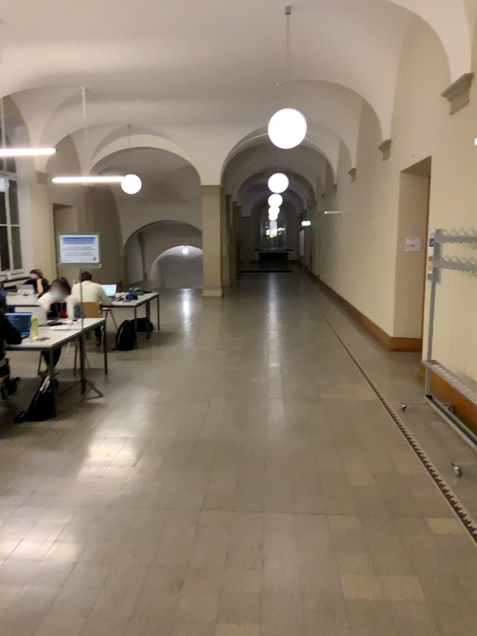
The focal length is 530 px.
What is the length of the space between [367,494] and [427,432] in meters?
1.29

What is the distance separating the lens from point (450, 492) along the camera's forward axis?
3584 mm

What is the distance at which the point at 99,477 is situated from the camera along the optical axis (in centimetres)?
382

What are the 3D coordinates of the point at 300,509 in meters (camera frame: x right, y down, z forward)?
(0.41, 1.28, 3.39)

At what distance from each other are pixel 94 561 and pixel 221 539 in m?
0.71

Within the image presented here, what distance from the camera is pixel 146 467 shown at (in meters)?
3.98

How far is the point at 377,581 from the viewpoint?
2670mm

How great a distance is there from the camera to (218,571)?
9.04 feet

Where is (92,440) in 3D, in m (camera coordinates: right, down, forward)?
(-1.24, 1.10, 4.50)

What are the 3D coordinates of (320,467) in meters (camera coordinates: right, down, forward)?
(0.63, 1.19, 4.01)

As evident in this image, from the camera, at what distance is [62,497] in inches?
139

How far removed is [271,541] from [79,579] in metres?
1.05

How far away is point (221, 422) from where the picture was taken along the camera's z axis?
4887 millimetres

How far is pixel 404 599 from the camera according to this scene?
2.54m

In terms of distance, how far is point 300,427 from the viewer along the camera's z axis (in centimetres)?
477
